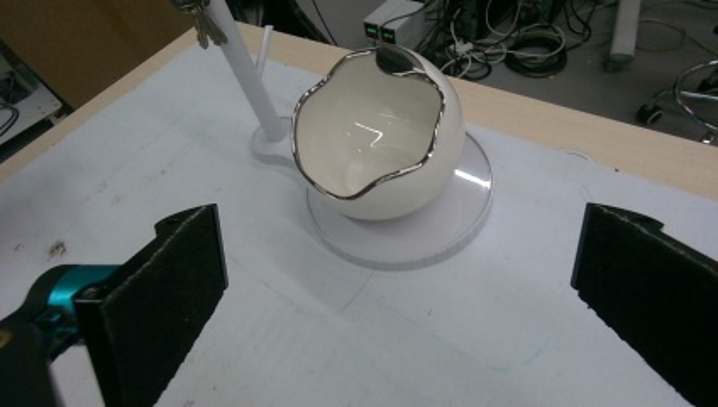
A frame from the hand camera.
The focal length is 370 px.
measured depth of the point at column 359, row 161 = 0.341m.
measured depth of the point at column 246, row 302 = 0.302m.
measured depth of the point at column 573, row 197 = 0.305m.
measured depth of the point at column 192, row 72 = 0.533m.
